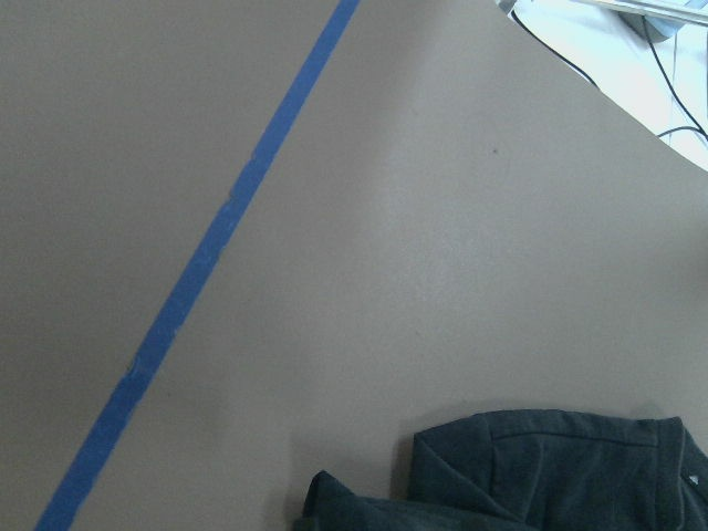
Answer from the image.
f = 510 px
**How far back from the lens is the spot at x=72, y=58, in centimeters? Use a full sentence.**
The distance from the camera to the spot at x=72, y=58 is 21.9 centimeters.

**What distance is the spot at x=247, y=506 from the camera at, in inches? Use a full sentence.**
Along the camera's viewing axis, the spot at x=247, y=506 is 7.7 inches out.

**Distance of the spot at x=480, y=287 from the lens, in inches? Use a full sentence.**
From the viewpoint of this photo, the spot at x=480, y=287 is 11.1 inches away.

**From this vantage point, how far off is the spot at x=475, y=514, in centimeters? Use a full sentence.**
In camera coordinates, the spot at x=475, y=514 has a depth of 22.3 centimeters.

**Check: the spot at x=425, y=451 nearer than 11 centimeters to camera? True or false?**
False.

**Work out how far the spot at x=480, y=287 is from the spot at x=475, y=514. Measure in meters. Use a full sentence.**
The straight-line distance between the spot at x=480, y=287 and the spot at x=475, y=514 is 0.114 meters.

